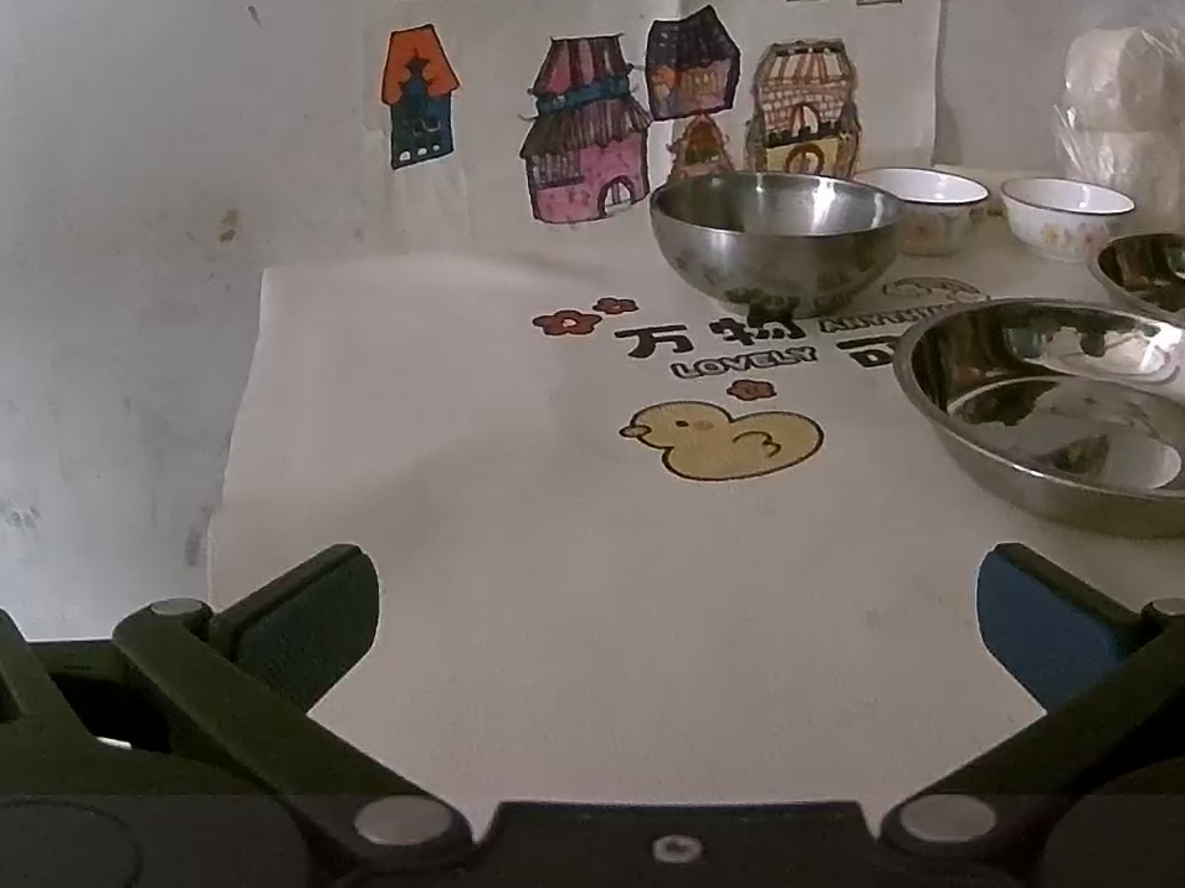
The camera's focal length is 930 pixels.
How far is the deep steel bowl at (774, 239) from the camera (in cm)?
43.2
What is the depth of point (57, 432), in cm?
48.7
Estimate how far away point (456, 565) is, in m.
0.263
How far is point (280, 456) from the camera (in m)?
0.317
